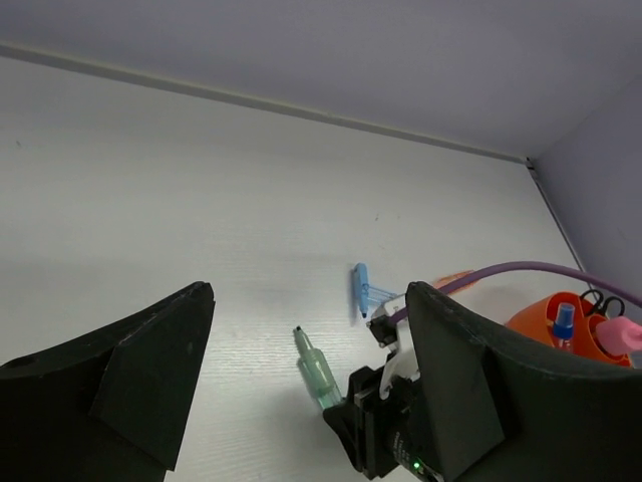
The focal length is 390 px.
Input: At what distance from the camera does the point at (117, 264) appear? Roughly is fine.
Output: From the lens, the point at (117, 264) is about 41 centimeters away.
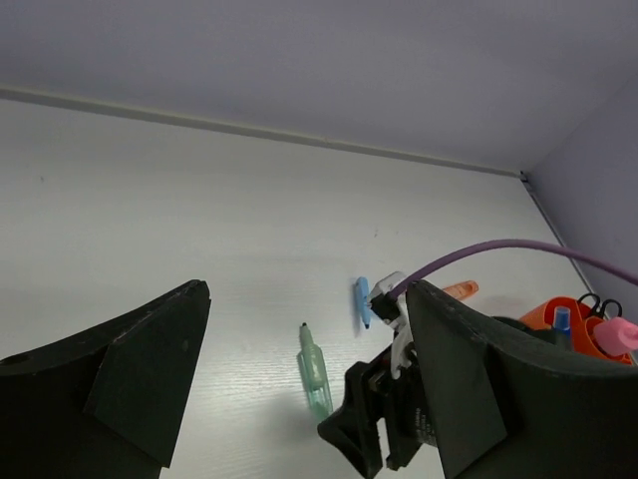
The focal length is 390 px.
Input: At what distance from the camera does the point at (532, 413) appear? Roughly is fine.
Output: From the lens, the point at (532, 413) is about 6 centimeters away.
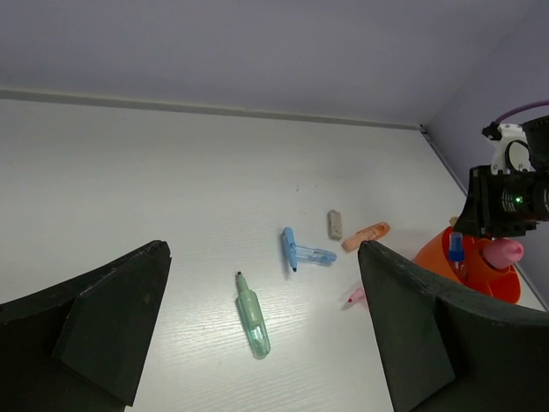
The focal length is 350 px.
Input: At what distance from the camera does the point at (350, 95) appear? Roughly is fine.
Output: From the lens, the point at (350, 95) is about 81 centimeters away.
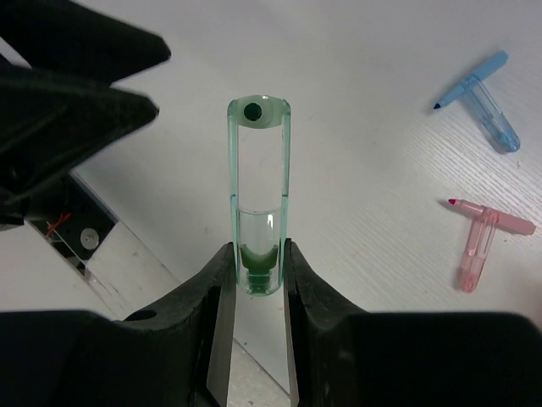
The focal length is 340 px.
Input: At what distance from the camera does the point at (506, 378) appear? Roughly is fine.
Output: From the lens, the point at (506, 378) is about 3 centimeters away.
